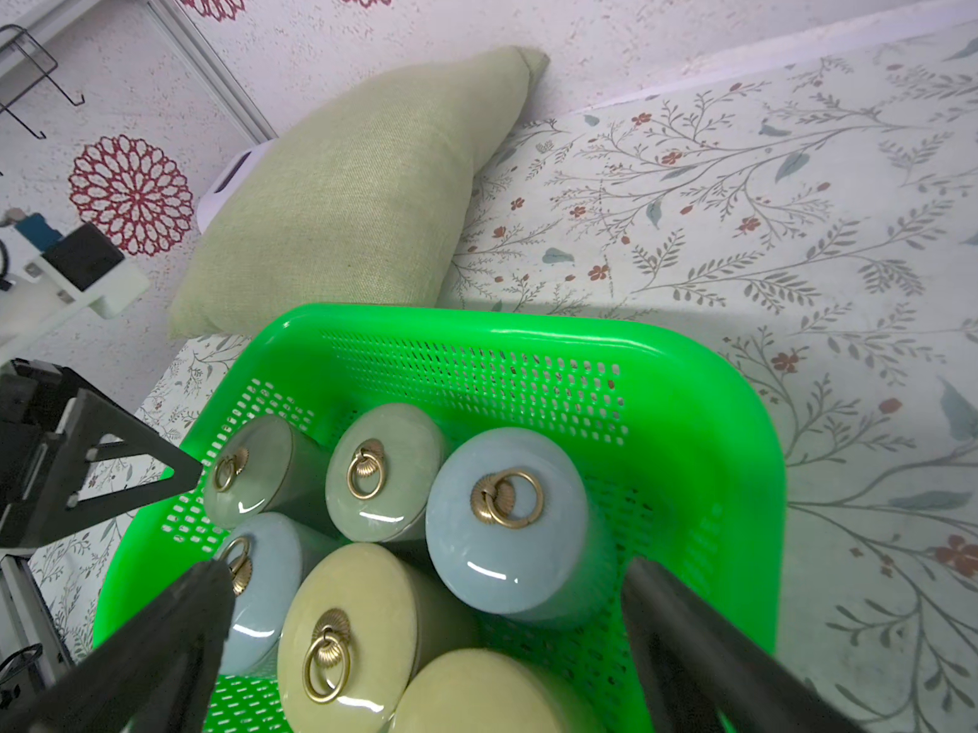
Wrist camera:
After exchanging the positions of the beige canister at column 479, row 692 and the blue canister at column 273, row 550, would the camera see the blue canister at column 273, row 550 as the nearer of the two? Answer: Yes
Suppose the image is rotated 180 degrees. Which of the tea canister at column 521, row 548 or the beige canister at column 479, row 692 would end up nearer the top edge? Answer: The beige canister
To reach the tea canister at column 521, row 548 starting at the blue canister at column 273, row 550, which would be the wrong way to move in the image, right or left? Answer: Left
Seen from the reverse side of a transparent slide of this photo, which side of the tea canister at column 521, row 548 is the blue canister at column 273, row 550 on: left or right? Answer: Right
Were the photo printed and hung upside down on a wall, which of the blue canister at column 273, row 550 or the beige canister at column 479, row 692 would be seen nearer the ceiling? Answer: The beige canister
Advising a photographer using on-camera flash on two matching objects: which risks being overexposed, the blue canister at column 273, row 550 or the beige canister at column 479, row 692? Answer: The beige canister
